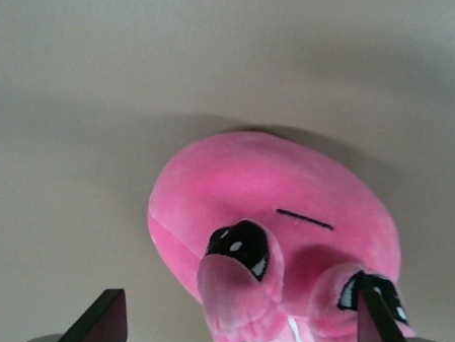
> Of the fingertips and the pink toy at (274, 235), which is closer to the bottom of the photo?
The fingertips.
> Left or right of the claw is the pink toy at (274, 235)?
Right.
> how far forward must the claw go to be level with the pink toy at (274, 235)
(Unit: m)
0.058 metres.
